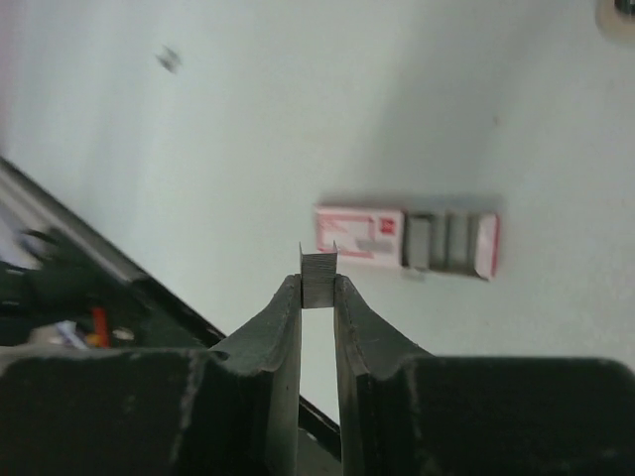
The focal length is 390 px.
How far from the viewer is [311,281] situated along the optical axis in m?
0.145

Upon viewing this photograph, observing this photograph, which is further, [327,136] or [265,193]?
[265,193]

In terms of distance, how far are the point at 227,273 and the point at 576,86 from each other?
0.285 metres

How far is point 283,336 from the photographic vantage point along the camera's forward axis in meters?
0.088

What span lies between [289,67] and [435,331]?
223 mm

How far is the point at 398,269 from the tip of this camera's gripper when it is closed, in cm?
13.0

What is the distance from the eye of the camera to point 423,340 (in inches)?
10.35

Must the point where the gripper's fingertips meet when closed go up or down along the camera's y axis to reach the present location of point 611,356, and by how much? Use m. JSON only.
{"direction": "down", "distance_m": 0.047}

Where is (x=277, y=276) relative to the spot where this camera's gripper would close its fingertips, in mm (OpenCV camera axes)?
(-35, 12, 170)

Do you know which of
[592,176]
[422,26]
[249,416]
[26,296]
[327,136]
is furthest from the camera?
[26,296]

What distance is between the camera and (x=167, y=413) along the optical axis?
32 mm

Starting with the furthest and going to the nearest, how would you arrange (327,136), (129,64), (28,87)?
(28,87), (129,64), (327,136)

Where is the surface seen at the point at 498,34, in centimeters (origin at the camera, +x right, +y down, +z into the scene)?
(10.4, -12.2, 22.7)

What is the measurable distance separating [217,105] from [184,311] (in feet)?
0.650

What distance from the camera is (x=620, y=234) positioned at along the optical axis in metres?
0.205

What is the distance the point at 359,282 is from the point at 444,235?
7.1 cm

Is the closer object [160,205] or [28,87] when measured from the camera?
[160,205]

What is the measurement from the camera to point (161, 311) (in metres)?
0.389

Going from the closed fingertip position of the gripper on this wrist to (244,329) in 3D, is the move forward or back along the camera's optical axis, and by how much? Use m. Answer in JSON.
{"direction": "back", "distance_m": 0.056}

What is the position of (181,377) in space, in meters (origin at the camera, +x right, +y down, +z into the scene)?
(-0.013, 0.012, 0.034)

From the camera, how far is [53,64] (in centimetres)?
46.2

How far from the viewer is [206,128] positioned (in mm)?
345

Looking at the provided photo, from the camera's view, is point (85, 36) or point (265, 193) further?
point (85, 36)

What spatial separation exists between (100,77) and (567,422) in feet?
1.650

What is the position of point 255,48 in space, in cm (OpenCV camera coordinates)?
(-5.4, -15.6, 31.3)

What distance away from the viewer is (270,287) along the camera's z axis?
12.75 inches

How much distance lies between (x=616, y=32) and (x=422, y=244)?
150mm
